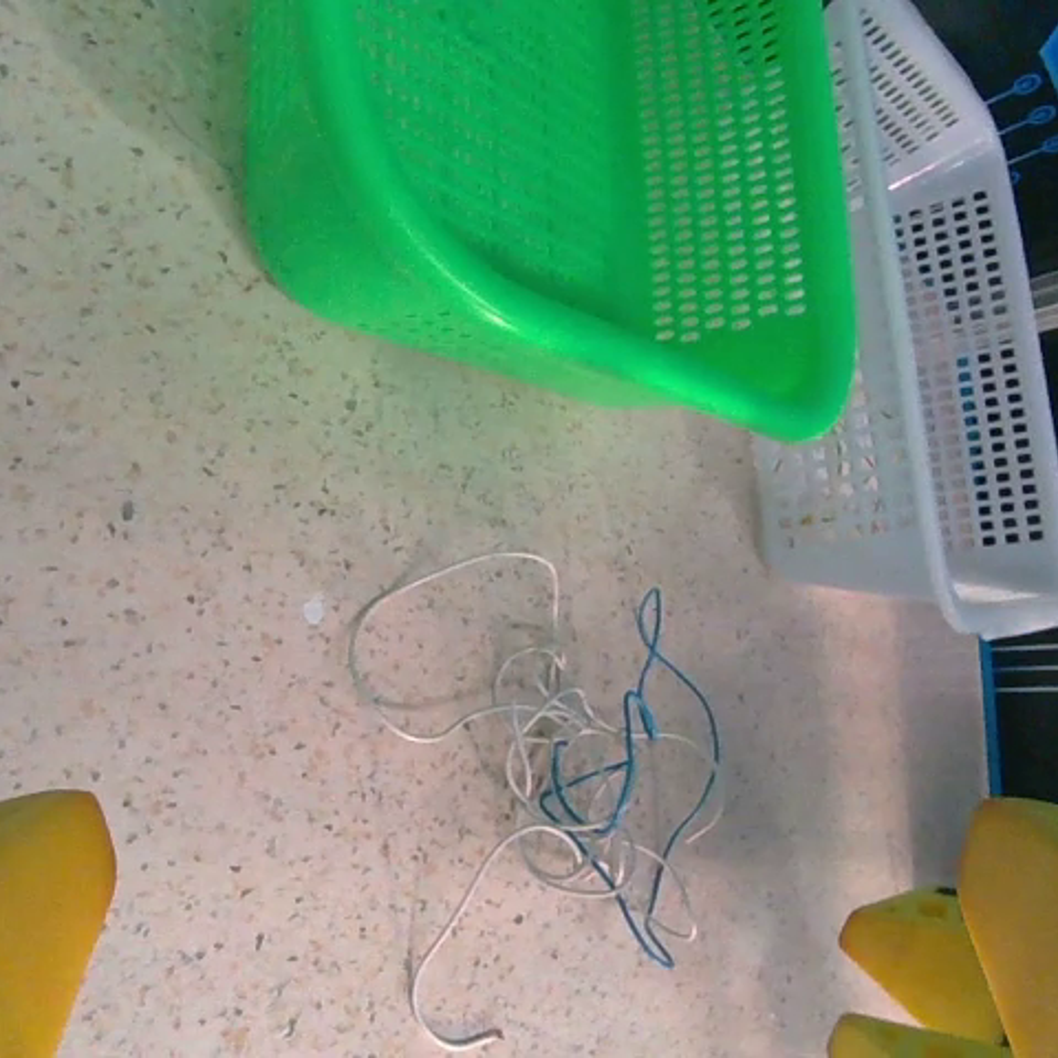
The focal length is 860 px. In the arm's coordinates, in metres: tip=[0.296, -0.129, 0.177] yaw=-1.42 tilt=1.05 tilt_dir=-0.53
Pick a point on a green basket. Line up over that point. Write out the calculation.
Green basket: pixel (576, 197)
Going straight down, the gripper lands at: (18, 792)
Offset right in the picture ≈ 0.190 m
Offset up in the picture ≈ 0.257 m
Picture right, in the arm's axes = (cos(yaw), sin(yaw)) = (cos(-1.42), sin(-1.42)) = (0.150, -0.989)
Picture up, in the arm's axes = (-sin(yaw), cos(yaw)) = (0.989, 0.150)
Move = offset right × picture right + offset up × picture up = 0.190 × (0.150, -0.989) + 0.257 × (0.989, 0.150) = (0.283, -0.149) m
Target = tip + move = (0.296, -0.129) + (0.283, -0.149) = (0.579, -0.278) m
Distance to move = √(0.283² + (-0.149)²) = 0.320 m
Already lined up (within 0.02 m)? 0.320 ≥ 0.02, so no
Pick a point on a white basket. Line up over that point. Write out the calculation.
White basket: pixel (929, 497)
Going straight down, the gripper lands at: (18, 792)
Offset right in the picture ≈ 0.314 m
Offset up in the picture ≈ 0.122 m
Picture right, in the arm's axes = (cos(yaw), sin(yaw)) = (cos(-1.42), sin(-1.42)) = (0.150, -0.989)
Picture up, in the arm's axes = (-sin(yaw), cos(yaw)) = (0.989, 0.150)
Move = offset right × picture right + offset up × picture up = 0.314 × (0.150, -0.989) + 0.122 × (0.989, 0.150) = (0.168, -0.292) m
Target = tip + move = (0.296, -0.129) + (0.168, -0.292) = (0.464, -0.421) m
Distance to move = √(0.168² + (-0.292)²) = 0.337 m
Already lined up (within 0.02 m)? 0.337 ≥ 0.02, so no
